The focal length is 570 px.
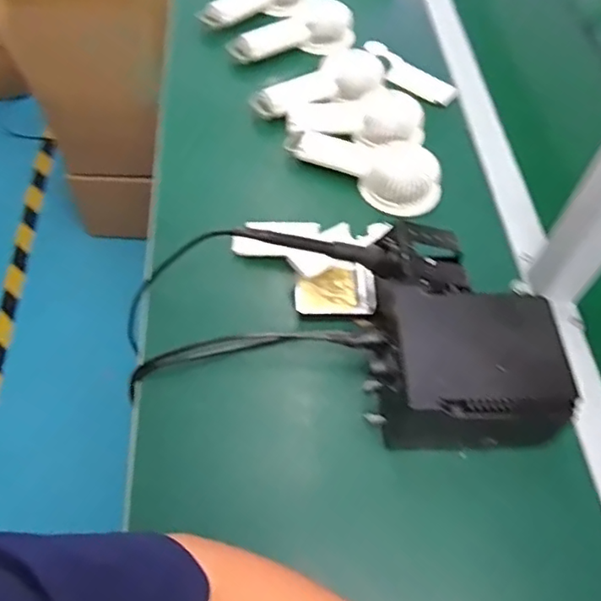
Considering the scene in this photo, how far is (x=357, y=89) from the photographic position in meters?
0.740

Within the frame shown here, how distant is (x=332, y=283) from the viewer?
0.585 m

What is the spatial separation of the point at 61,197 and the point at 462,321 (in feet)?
4.611

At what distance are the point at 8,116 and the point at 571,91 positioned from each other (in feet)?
5.246

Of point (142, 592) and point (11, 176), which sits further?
point (11, 176)

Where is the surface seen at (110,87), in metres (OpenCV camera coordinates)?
(-0.436, -0.488, 1.311)

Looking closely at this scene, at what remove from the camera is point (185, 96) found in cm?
74.2

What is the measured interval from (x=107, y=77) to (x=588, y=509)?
125.7cm

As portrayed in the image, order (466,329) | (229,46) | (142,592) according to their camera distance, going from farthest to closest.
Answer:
(229,46) > (466,329) > (142,592)

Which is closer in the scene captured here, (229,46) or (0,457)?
(229,46)

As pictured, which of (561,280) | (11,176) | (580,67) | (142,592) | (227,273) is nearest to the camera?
(142,592)

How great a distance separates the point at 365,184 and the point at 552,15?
36.89 inches

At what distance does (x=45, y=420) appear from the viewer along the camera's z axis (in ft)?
4.316

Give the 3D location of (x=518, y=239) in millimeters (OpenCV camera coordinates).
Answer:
(244, -69, 642)

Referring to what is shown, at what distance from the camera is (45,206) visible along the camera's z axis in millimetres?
1572

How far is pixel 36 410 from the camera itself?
131.2 centimetres

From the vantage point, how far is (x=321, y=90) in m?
0.731

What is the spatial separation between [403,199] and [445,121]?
17.8 cm

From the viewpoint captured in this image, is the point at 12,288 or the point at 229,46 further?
the point at 12,288

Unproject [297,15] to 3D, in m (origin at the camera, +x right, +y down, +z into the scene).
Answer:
(-0.004, -0.395, 0.795)

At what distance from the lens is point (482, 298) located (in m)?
0.482

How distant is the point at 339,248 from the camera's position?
1.720 feet

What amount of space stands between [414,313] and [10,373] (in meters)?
1.162
